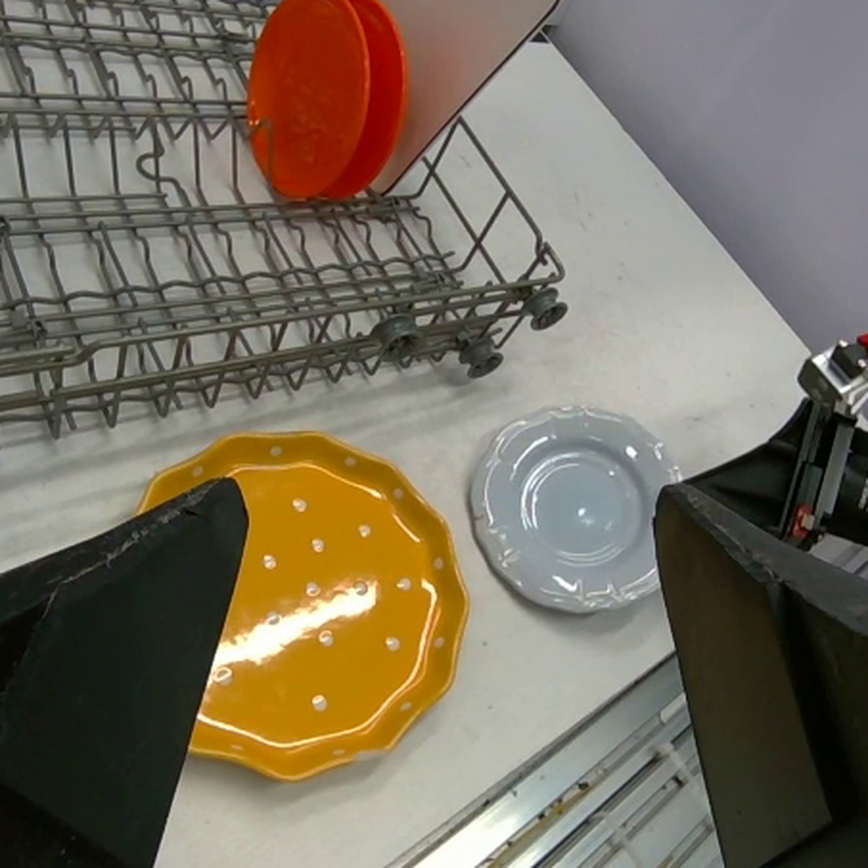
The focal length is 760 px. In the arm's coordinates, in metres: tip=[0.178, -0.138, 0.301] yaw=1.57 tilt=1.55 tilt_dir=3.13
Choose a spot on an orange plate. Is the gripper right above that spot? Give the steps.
Orange plate: pixel (347, 610)
Spot straight below the gripper: (203, 785)
Error right in the picture: about 0.058 m
Error up in the picture: about 0.095 m
Picture right, in the arm's axes = (cos(yaw), sin(yaw)) = (cos(1.57), sin(1.57)) = (0.001, 1.000)
Picture up, in the arm's axes = (-sin(yaw), cos(yaw)) = (-1.000, 0.001)
Move = error right * picture right + error up * picture up = 0.058 * (0.001, 1.000) + 0.095 * (-1.000, 0.001) = (-0.095, 0.058) m
Goal = tip + move = (0.178, -0.138) + (-0.095, 0.058) = (0.083, -0.080) m
Length of the move = sqrt((-0.095)^2 + 0.058^2) = 0.111 m
Lined up (within 0.02 m)? 0.111 >= 0.02, so no
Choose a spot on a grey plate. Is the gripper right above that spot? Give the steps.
Grey plate: pixel (566, 485)
Spot straight below the gripper: (203, 785)
Error right in the picture: about 0.208 m
Error up in the picture: about 0.215 m
Picture right, in the arm's axes = (cos(yaw), sin(yaw)) = (cos(1.57), sin(1.57)) = (0.001, 1.000)
Picture up, in the arm's axes = (-sin(yaw), cos(yaw)) = (-1.000, 0.001)
Move = error right * picture right + error up * picture up = 0.208 * (0.001, 1.000) + 0.215 * (-1.000, 0.001) = (-0.215, 0.208) m
Goal = tip + move = (0.178, -0.138) + (-0.215, 0.208) = (-0.037, 0.070) m
Length of the move = sqrt((-0.215)^2 + 0.208^2) = 0.299 m
Lined up (within 0.02 m)? 0.299 >= 0.02, so no
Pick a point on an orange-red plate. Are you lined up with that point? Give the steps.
Orange-red plate: pixel (391, 83)
Spot straight below the gripper: (203, 785)
Error right in the picture: about 0.014 m
Error up in the picture: about 0.423 m
Picture right, in the arm's axes = (cos(yaw), sin(yaw)) = (cos(1.57), sin(1.57)) = (0.001, 1.000)
Picture up, in the arm's axes = (-sin(yaw), cos(yaw)) = (-1.000, 0.001)
Move = error right * picture right + error up * picture up = 0.014 * (0.001, 1.000) + 0.423 * (-1.000, 0.001) = (-0.423, 0.014) m
Goal = tip + move = (0.178, -0.138) + (-0.423, 0.014) = (-0.245, -0.124) m
Length of the move = sqrt((-0.423)^2 + 0.014^2) = 0.423 m
Lined up (within 0.02 m)? 0.423 >= 0.02, so no
